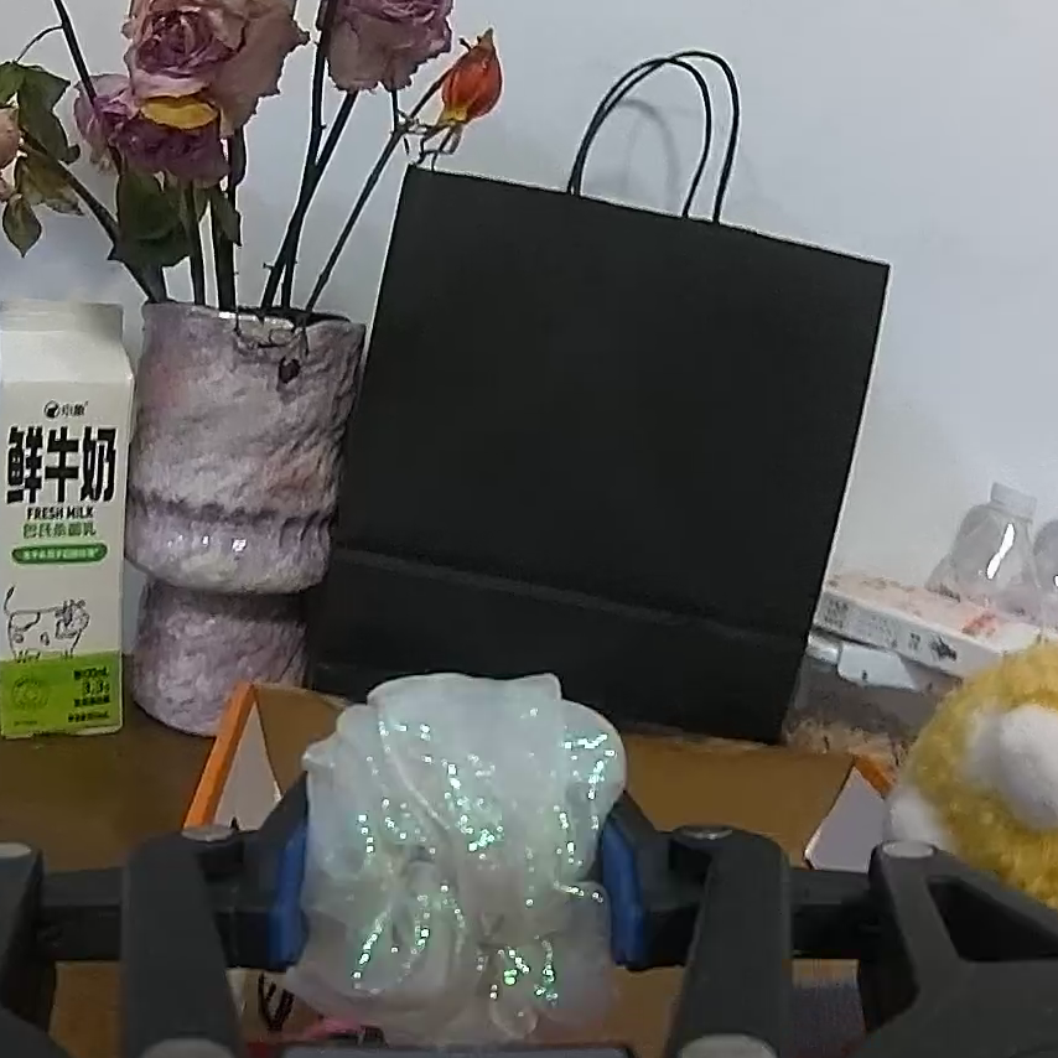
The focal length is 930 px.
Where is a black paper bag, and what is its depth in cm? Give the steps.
Pixel: (612, 408)
Edges: (357, 403), (839, 508)
Span in pixels = sqrt((839 - 357)^2 + (508 - 403)^2) = 493 px
Real span ≈ 24.8 cm
Depth = focal length * real span / span in pixels = 930 * 24.8 / 493 = 46.8 cm
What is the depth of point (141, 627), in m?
0.517
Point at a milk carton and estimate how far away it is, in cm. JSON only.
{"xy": [62, 413], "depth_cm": 42.7}
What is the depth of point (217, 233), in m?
0.419
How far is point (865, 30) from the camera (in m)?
0.475
